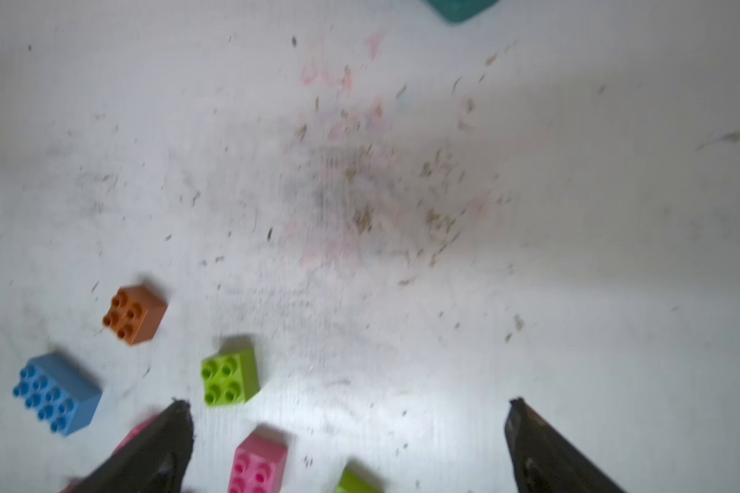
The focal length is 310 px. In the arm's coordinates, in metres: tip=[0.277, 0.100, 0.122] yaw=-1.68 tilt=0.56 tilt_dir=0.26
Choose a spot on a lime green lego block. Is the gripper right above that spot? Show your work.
Lime green lego block: pixel (230, 382)
Spot straight below the gripper: (389, 335)
Offset right in the picture ≈ -0.110 m
Offset up in the picture ≈ -0.033 m
Picture right, in the arm's axes = (cos(yaw), sin(yaw)) = (cos(-1.68), sin(-1.68)) = (-0.109, -0.994)
Picture up, in the arm's axes = (-sin(yaw), cos(yaw)) = (0.994, -0.109)
Move = offset right * picture right + offset up * picture up = -0.110 * (-0.109, -0.994) + (-0.033) * (0.994, -0.109) = (-0.021, 0.113) m
New position = tip + move = (0.277, 0.100) + (-0.021, 0.113) = (0.256, 0.213) m
Distance to move = sqrt((-0.021)^2 + 0.113^2) = 0.115 m
Lined up (within 0.02 m)? 0.115 >= 0.02, so no
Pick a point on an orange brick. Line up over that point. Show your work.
Orange brick: pixel (136, 312)
Spot straight below the gripper: (389, 335)
Offset right in the picture ≈ -0.190 m
Offset up in the picture ≈ 0.009 m
Picture right, in the arm's axes = (cos(yaw), sin(yaw)) = (cos(-1.68), sin(-1.68)) = (-0.109, -0.994)
Picture up, in the arm's axes = (-sin(yaw), cos(yaw)) = (0.994, -0.109)
Move = offset right * picture right + offset up * picture up = -0.190 * (-0.109, -0.994) + 0.009 * (0.994, -0.109) = (0.030, 0.188) m
New position = tip + move = (0.277, 0.100) + (0.030, 0.188) = (0.307, 0.288) m
Distance to move = sqrt(0.030^2 + 0.188^2) = 0.190 m
Lined up to begin with (within 0.02 m)? 0.190 >= 0.02, so no
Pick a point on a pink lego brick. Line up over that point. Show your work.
Pink lego brick: pixel (261, 456)
Spot straight below the gripper: (389, 335)
Offset right in the picture ≈ -0.087 m
Offset up in the picture ≈ -0.079 m
Picture right, in the arm's axes = (cos(yaw), sin(yaw)) = (cos(-1.68), sin(-1.68)) = (-0.109, -0.994)
Picture up, in the arm's axes = (-sin(yaw), cos(yaw)) = (0.994, -0.109)
Move = offset right * picture right + offset up * picture up = -0.087 * (-0.109, -0.994) + (-0.079) * (0.994, -0.109) = (-0.069, 0.095) m
New position = tip + move = (0.277, 0.100) + (-0.069, 0.095) = (0.208, 0.195) m
Distance to move = sqrt((-0.069)^2 + 0.095^2) = 0.117 m
Lined up to begin with (within 0.02 m)? 0.117 >= 0.02, so no
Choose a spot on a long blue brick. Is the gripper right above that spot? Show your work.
Long blue brick: pixel (54, 389)
Spot straight below the gripper: (389, 335)
Offset right in the picture ≈ -0.272 m
Offset up in the picture ≈ -0.053 m
Picture right, in the arm's axes = (cos(yaw), sin(yaw)) = (cos(-1.68), sin(-1.68)) = (-0.109, -0.994)
Picture up, in the arm's axes = (-sin(yaw), cos(yaw)) = (0.994, -0.109)
Move = offset right * picture right + offset up * picture up = -0.272 * (-0.109, -0.994) + (-0.053) * (0.994, -0.109) = (-0.023, 0.276) m
New position = tip + move = (0.277, 0.100) + (-0.023, 0.276) = (0.254, 0.376) m
Distance to move = sqrt((-0.023)^2 + 0.276^2) = 0.277 m
Lined up (within 0.02 m)? 0.277 >= 0.02, so no
